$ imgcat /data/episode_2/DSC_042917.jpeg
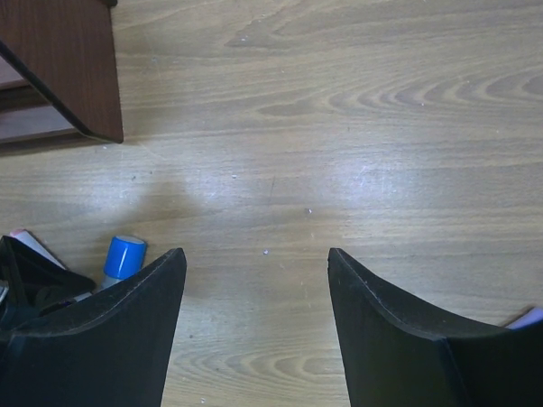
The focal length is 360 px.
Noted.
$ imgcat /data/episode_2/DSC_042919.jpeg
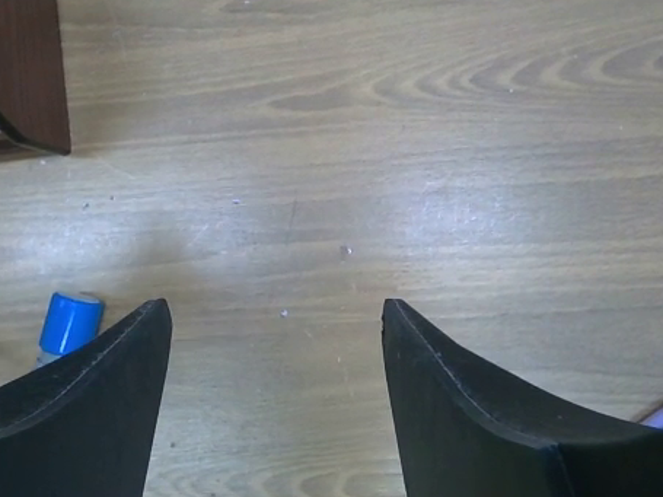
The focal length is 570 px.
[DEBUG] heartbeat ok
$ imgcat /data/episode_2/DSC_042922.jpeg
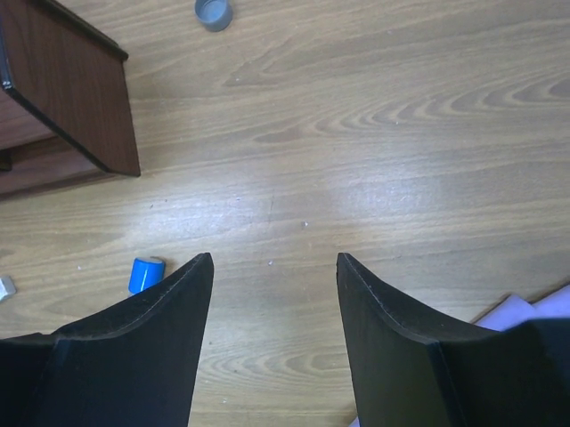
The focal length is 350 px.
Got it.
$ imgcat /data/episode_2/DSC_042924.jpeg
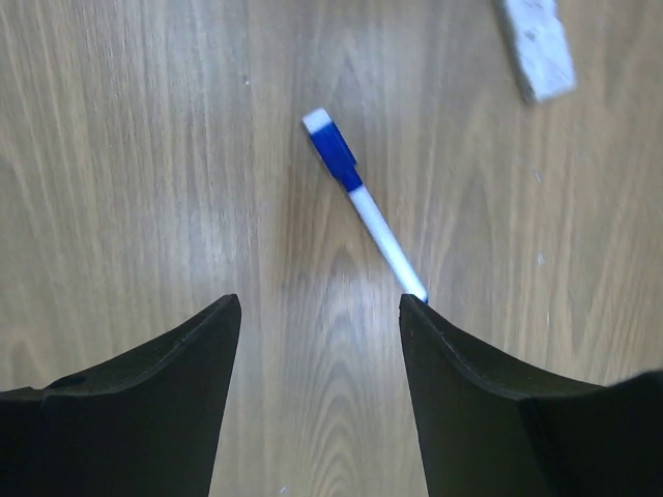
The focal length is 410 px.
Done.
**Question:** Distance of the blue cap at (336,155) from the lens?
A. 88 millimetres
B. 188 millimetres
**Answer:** B

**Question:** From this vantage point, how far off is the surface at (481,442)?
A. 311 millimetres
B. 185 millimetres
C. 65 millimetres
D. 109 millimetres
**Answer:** C

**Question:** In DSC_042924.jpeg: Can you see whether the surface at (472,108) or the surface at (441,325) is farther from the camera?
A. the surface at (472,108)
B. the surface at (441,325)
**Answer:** A

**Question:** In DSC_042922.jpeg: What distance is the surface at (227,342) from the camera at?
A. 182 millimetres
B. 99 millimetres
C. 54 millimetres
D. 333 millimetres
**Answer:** D

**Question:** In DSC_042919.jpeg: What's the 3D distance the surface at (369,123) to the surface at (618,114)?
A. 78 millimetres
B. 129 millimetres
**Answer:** B

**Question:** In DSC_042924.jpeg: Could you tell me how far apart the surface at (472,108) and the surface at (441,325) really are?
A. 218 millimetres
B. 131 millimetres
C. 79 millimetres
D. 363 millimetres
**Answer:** B

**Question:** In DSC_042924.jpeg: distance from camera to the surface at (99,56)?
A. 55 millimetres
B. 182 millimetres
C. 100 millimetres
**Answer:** B

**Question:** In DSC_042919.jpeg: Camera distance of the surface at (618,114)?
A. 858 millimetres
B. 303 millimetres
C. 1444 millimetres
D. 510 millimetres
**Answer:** B

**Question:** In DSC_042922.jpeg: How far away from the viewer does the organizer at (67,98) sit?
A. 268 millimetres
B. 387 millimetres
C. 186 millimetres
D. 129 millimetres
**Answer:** A

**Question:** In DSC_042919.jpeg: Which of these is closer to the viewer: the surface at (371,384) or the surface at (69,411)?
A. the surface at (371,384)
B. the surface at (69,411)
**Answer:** B

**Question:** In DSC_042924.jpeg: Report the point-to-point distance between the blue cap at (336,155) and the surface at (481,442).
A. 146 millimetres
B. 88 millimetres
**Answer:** A

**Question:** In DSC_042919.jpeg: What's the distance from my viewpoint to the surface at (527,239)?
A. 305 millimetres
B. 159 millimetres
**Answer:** A

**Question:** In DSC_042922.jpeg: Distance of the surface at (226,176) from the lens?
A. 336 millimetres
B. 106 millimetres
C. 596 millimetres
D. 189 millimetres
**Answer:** A

